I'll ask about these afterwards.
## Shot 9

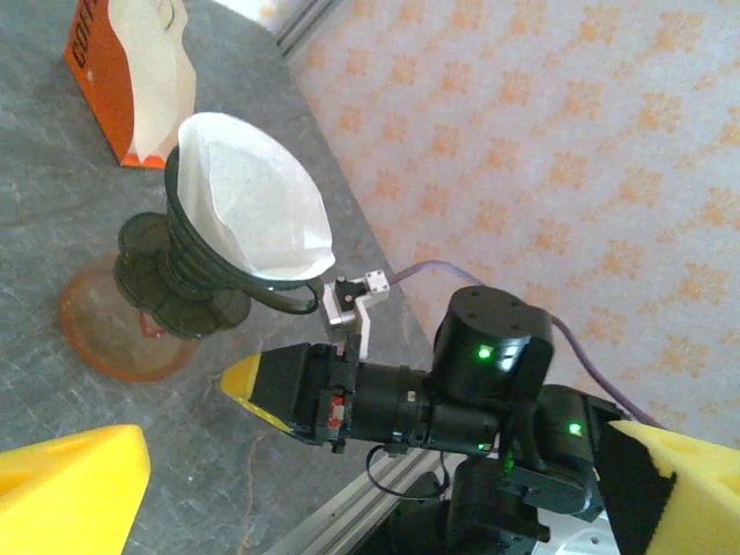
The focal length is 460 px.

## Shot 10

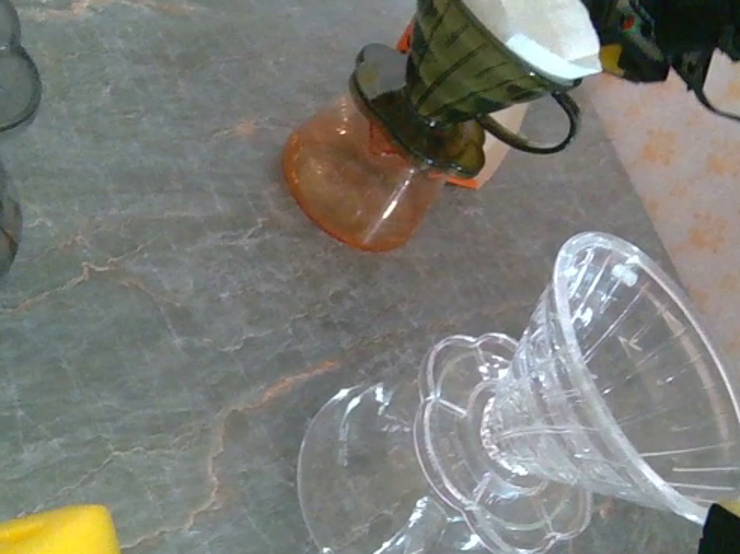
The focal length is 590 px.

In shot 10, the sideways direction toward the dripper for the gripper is right.
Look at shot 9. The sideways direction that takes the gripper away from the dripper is right.
